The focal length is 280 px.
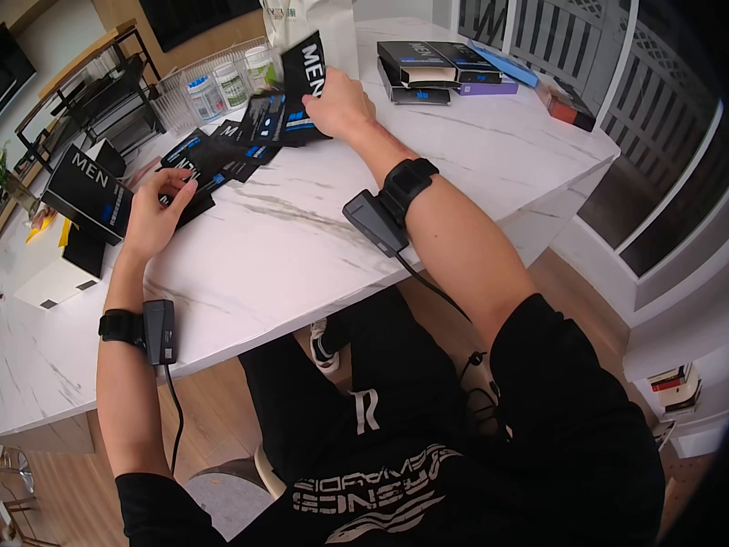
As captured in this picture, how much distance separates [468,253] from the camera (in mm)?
242

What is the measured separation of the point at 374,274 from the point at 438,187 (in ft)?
0.357

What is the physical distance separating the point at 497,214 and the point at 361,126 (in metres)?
0.196

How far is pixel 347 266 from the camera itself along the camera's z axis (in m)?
0.296

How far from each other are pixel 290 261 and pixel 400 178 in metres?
0.146

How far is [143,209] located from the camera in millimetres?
247

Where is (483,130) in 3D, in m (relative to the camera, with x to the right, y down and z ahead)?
(0.204, -0.233, 0.394)

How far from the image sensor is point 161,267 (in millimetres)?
296

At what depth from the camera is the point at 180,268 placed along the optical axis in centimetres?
29.5

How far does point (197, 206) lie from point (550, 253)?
138.5cm

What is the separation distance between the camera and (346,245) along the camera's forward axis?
0.307 m

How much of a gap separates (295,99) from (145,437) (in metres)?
0.478

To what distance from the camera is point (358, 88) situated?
28.5 cm

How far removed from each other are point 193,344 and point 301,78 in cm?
37.2

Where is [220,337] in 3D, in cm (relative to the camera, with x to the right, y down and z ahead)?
(-15.0, 6.9, 26.2)

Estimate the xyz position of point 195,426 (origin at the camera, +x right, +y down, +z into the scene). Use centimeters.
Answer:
(-67.7, 64.7, 88.5)

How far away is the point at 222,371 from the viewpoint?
996 mm

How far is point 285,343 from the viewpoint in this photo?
0.598 meters
